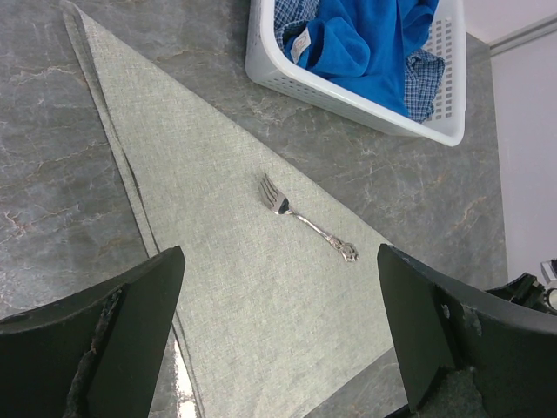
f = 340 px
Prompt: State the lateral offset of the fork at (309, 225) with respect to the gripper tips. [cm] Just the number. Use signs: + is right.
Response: +3.5

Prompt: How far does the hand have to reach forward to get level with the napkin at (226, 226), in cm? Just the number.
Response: 14.5

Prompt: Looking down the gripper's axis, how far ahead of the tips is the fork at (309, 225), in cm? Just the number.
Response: 18.6

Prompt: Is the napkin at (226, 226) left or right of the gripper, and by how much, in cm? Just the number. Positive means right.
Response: -6.0

